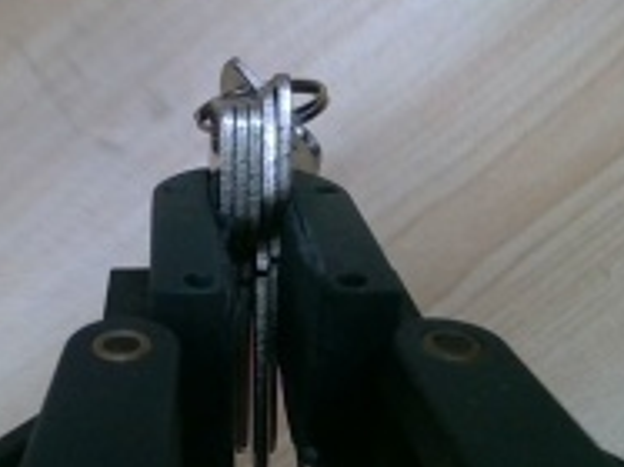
### Looking at this photo, what's the depth of pixel (58, 258)? A rough figure will do.
18 cm.

### Looking at this photo, what's the depth of pixel (568, 91)? A rough figure will do.
19 cm.

### Looking at this photo, what's the depth of pixel (545, 248)? A rough figure will do.
19 cm.

### Looking at this photo, what's the depth of pixel (415, 148)? A rough figure will do.
19 cm.

### Looking at this photo, what's the depth of pixel (588, 328)? A rough figure will do.
19 cm.

### Looking at this photo, what's the depth of pixel (435, 185)? A rough figure will do.
19 cm.

### Tell me the distance from the viewpoint to pixel (385, 78). A rough figure will do.
19 cm.

### What is the distance between pixel (568, 91) and pixel (435, 185), measured point to point? A rough figure will do.
4 cm.

